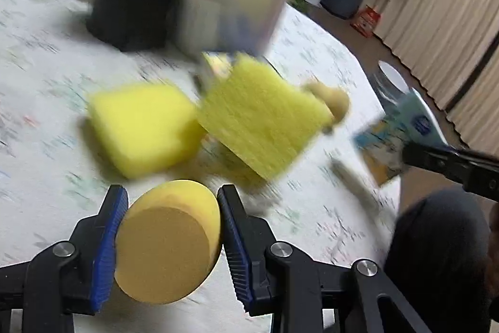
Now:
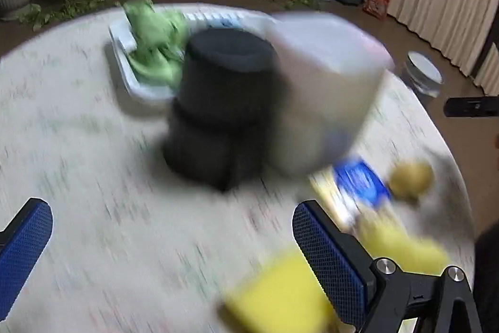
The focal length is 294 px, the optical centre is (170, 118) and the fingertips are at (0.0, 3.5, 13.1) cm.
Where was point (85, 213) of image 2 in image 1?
[7, 41]
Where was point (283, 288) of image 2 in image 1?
[143, 102]
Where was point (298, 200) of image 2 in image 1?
[192, 75]
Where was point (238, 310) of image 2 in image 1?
[93, 114]
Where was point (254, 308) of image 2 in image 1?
[107, 109]
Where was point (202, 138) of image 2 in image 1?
out of view
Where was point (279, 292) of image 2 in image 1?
[137, 103]
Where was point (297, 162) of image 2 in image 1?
[195, 40]
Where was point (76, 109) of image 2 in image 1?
out of view
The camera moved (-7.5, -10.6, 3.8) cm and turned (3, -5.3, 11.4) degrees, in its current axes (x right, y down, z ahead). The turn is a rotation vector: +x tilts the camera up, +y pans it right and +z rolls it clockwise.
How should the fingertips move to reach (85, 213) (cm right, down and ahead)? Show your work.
In image 1: (7, 41)
Lens distortion: too large to triangulate
Depth: about 22.0 cm
Right of the camera: about -6.9 cm
Down from the camera: about 7.6 cm
From the fingertips = (right, down, depth) - fingertips = (-6.9, 7.6, 22.0) - (0.0, 3.5, 13.1) = (-6.9, 4.1, 8.9) cm
If I closed now, would that point be between the fingertips? no
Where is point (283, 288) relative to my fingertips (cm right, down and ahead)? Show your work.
In image 1: (143, 102)
Lens distortion: too large to triangulate
Depth: about 15.5 cm
Right of the camera: about 7.2 cm
Down from the camera: about 10.8 cm
From the fingertips = (right, down, depth) - fingertips = (7.2, 10.8, 15.5) - (0.0, 3.5, 13.1) = (7.2, 7.3, 2.4) cm
If I closed now, would that point be between the fingertips? no
